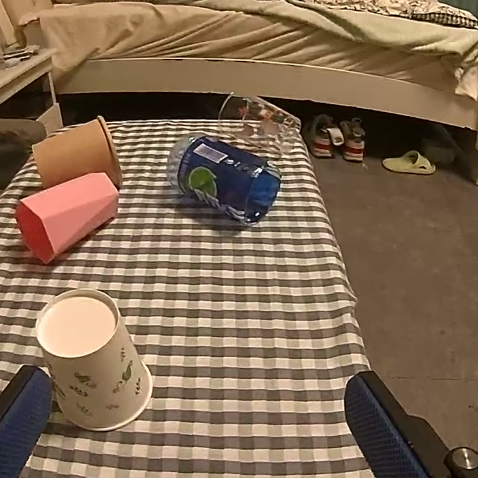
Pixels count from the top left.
- To place a cup beside the brown paper cup at (81, 150) on the side away from the blue-labelled bottle at (226, 177), should it go right or left of the brown paper cup at (81, 150) in the image?
= left
- If you packed items into a bag while scanning the picture left to right, would the white paper cup at (103, 384) go in after the blue-labelled bottle at (226, 177)?
= no
- The brown paper cup at (81, 150) lands on which side, right or left, if the image is flipped side-to-side?
= right
- To hold on to the white paper cup at (103, 384) for as long as possible while panning, which way should the camera go, right or left?
= left
- Would the white paper cup at (103, 384) need a longer hook than the blue-labelled bottle at (226, 177) to pull it in to the camera?
= no
- If a horizontal line swept up the image from its bottom edge, which would it touch first, the white paper cup at (103, 384) or the blue-labelled bottle at (226, 177)?
= the white paper cup
